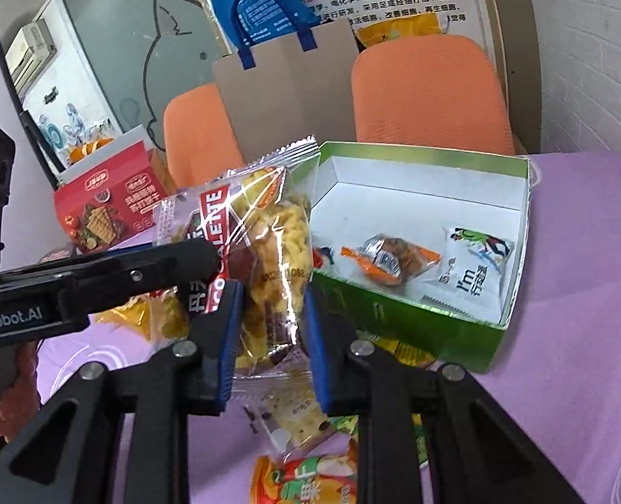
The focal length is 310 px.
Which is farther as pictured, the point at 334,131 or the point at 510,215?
the point at 334,131

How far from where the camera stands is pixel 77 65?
1.088m

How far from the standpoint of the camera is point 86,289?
7.9 centimetres

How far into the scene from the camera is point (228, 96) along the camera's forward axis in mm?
781

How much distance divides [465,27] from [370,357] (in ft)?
3.373

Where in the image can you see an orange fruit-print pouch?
[305, 498]

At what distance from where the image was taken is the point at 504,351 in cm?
20.5

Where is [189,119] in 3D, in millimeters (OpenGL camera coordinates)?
(-406, 447, -915)

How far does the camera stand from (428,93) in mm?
567

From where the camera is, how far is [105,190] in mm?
452

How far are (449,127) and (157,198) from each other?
24.22 inches

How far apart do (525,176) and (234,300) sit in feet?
1.053

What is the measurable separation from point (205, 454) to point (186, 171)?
1006mm

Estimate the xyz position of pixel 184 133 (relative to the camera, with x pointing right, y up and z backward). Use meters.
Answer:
(-0.434, 0.408, -0.946)

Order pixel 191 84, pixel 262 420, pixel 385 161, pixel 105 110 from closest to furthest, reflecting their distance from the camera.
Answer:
pixel 262 420 < pixel 385 161 < pixel 191 84 < pixel 105 110

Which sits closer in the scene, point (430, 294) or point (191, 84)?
point (430, 294)

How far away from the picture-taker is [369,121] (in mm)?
636

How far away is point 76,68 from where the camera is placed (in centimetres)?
110.1
